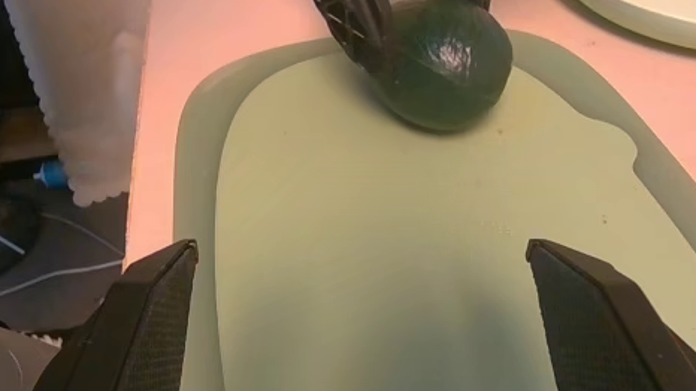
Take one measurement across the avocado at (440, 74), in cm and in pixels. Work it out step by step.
True size ≈ 6.1 cm
Edge pixels: (424, 127), (463, 0)
Size in pixels = √((463 - 424)² + (127 - 0)²) = 133 px
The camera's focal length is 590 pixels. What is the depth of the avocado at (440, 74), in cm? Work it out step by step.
Depth = focal length × true size / size in pixels = 590 × 6.1 / 133 = 27.1 cm
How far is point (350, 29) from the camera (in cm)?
24.1
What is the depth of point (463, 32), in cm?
26.7
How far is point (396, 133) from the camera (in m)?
0.290
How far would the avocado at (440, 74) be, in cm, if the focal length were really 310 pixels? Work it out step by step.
Depth = focal length × true size / size in pixels = 310 × 6.1 / 133 = 14.2 cm
